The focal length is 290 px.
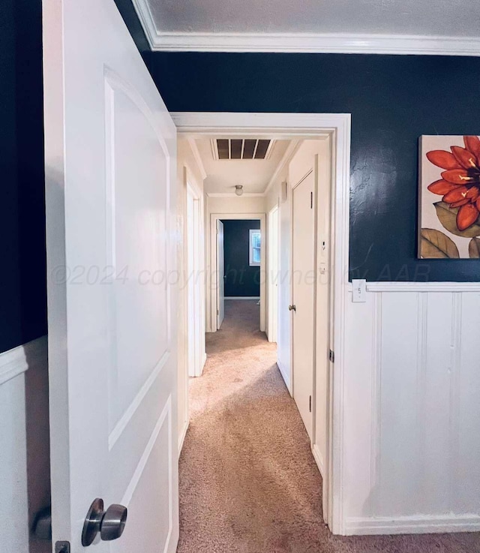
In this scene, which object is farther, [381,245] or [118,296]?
[381,245]

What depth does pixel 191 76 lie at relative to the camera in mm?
1391

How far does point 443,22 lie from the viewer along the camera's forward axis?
1.30 meters

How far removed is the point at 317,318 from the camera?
1.99m

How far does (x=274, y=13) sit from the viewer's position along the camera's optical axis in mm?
1237

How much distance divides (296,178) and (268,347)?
8.73 feet

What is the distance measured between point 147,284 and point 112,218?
0.30 metres

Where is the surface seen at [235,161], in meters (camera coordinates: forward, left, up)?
(3.25, 0.05, 1.28)

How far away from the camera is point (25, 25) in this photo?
57 cm

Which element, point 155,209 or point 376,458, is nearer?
point 155,209

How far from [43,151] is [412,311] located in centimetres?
161

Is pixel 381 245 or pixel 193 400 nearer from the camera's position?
pixel 381 245

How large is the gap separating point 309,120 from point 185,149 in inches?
48.2

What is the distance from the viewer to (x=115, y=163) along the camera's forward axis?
66 cm

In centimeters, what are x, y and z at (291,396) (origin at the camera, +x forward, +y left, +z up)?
(286, -50, -118)

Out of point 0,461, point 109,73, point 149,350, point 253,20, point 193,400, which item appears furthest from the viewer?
point 193,400

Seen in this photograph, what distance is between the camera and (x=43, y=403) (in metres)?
0.60

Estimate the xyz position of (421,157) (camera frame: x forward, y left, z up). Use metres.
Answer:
(1.42, -0.88, 0.58)

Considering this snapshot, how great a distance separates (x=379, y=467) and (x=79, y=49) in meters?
1.96

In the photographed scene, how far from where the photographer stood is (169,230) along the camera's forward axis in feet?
3.86

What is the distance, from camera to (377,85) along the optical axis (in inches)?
55.6

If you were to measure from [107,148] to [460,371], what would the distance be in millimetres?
1826

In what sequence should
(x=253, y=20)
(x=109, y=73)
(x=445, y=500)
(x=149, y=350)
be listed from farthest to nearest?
(x=445, y=500) > (x=253, y=20) > (x=149, y=350) > (x=109, y=73)
